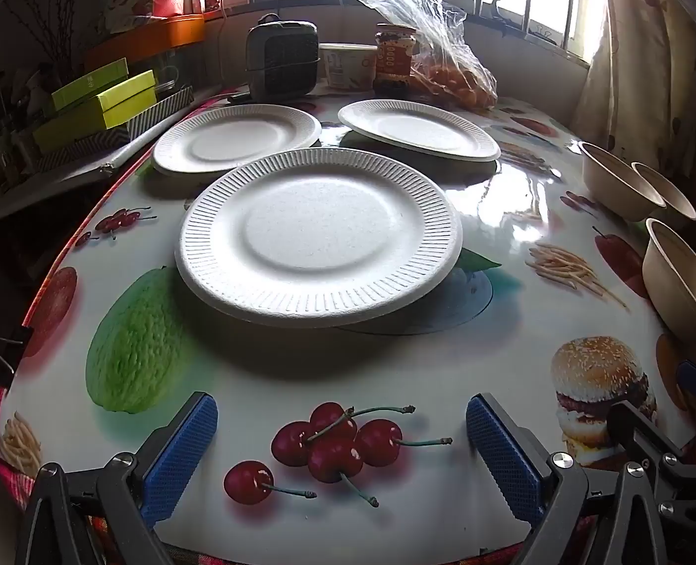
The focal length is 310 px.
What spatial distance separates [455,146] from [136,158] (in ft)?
1.510

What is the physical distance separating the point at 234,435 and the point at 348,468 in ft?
0.148

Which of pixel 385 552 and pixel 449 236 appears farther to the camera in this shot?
pixel 449 236

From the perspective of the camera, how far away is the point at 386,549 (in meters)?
0.073

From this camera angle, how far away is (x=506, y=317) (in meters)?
0.142

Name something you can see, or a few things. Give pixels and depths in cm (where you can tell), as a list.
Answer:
- binder clip (14, 351)
- small black heater (284, 58): 34.7 cm
- white cup (346, 65): 42.9 cm
- jar (393, 58): 39.0 cm

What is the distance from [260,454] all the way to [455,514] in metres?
0.076

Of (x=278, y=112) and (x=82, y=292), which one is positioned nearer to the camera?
(x=82, y=292)

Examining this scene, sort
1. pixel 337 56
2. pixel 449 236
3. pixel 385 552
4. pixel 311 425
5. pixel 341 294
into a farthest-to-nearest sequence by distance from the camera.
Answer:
pixel 337 56
pixel 449 236
pixel 341 294
pixel 311 425
pixel 385 552

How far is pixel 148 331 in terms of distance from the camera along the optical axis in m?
0.130

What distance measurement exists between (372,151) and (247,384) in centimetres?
22.8

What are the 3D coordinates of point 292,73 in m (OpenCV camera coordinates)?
(-0.079, -0.316, 0.373)

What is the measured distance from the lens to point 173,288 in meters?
0.150

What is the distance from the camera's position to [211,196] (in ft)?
0.628

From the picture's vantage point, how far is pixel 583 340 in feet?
0.435

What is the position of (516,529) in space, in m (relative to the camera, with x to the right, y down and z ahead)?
(0.066, 0.092, 0.074)

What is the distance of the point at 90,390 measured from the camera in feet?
0.341

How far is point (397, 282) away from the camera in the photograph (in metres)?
0.141
